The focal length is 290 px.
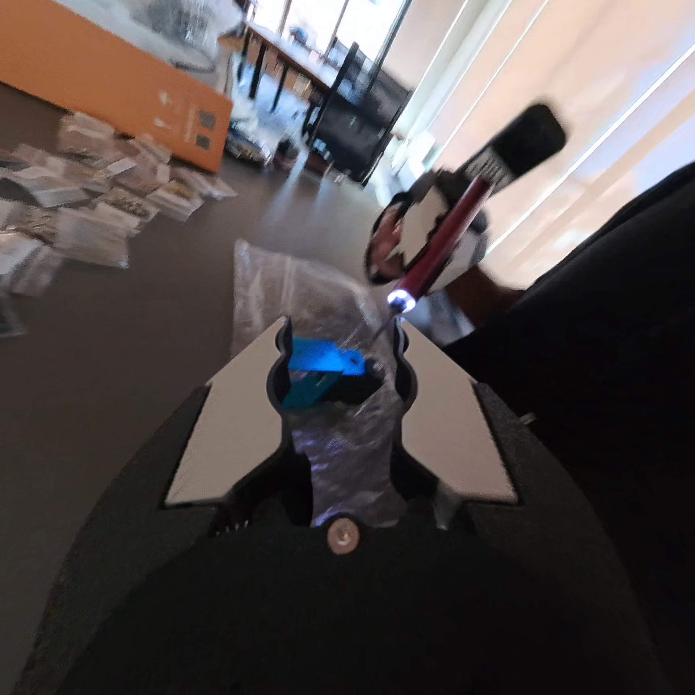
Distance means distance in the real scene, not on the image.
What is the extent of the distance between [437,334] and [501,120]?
143.91 inches

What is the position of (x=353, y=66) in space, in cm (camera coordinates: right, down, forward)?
(3.7, -163.6, 169.7)

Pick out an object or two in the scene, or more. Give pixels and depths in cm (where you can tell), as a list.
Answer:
- clear plastic bag (300, 286)
- blue metal bracket (323, 357): 19.9 cm
- orange box (113, 86): 30.0 cm
- screwdriver (447, 237): 22.9 cm

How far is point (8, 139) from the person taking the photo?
247 mm

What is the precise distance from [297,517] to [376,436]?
0.096 m

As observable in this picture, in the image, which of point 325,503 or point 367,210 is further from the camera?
point 367,210

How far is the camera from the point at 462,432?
0.076 metres

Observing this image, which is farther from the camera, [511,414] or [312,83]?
[312,83]

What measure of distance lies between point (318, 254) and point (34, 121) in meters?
0.299

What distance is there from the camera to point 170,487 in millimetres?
63

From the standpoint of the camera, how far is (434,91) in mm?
4802

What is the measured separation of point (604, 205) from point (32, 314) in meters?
2.642

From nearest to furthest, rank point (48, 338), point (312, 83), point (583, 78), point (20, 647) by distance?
1. point (20, 647)
2. point (48, 338)
3. point (312, 83)
4. point (583, 78)

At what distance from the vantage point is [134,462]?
0.222 feet

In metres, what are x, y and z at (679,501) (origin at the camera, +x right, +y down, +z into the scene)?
(0.208, 0.097, 0.183)

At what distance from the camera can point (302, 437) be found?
21.7 centimetres

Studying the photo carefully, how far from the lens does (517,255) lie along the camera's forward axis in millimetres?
2374

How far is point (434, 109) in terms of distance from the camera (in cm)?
460.2
